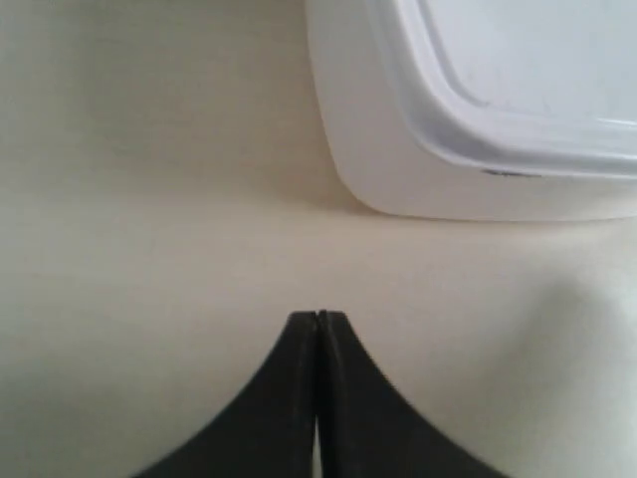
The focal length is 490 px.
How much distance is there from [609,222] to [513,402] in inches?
4.15

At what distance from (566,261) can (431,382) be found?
88 mm

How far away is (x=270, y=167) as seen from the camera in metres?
0.174

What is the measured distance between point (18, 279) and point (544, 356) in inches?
7.10

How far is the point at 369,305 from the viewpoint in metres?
0.169

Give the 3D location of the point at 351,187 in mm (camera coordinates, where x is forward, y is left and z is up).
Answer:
(181, -13, 11)

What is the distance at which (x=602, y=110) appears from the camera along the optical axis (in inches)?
5.97

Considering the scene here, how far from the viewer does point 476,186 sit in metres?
0.148

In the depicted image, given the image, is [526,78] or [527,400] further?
[527,400]

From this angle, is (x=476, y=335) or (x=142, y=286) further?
(x=476, y=335)

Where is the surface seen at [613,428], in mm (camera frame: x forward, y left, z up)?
(189, -114, -81)

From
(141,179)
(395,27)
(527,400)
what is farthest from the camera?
(527,400)

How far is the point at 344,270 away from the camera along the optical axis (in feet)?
0.560

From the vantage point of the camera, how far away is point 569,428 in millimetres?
182

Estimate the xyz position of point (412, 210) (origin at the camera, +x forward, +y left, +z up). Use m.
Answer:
(0.179, -0.035, 0.002)

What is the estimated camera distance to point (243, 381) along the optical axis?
0.146 metres

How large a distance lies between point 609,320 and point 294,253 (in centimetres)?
14.0

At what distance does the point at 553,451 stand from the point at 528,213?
0.086 metres

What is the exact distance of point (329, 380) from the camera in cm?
8.6

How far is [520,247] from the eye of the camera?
20.4cm

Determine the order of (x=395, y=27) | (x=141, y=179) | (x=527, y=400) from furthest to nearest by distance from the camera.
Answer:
1. (x=527, y=400)
2. (x=141, y=179)
3. (x=395, y=27)

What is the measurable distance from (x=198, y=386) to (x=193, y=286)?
29 millimetres

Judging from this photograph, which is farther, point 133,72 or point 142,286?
point 133,72
